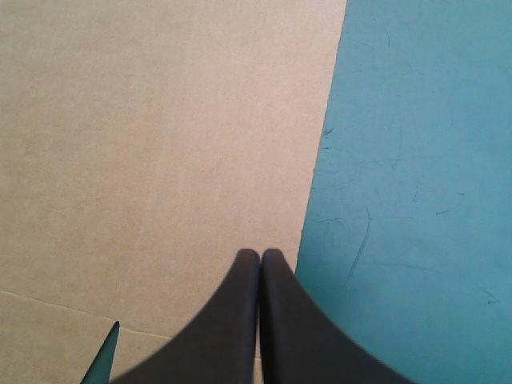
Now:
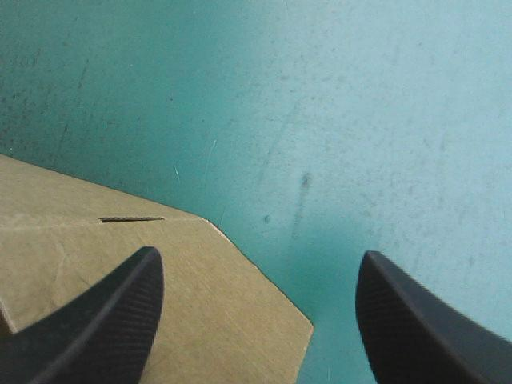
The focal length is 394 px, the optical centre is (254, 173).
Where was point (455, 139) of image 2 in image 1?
out of view
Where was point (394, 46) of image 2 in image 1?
out of view
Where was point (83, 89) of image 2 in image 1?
out of view
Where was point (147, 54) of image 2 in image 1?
out of view
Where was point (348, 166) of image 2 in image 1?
out of view
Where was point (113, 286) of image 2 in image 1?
on the gripper
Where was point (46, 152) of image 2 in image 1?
out of view
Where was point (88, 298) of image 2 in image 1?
on the gripper
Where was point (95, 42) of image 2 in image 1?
out of view
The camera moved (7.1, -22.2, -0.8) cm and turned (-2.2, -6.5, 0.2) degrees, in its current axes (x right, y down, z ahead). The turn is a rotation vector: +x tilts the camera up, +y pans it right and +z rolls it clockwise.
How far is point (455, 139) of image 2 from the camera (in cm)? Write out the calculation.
Same point in image 1: out of view, so can't triangulate
Depth ≈ 25.6 cm
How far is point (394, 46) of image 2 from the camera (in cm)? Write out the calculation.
Same point in image 1: out of view, so can't triangulate
Depth ≈ 27.1 cm
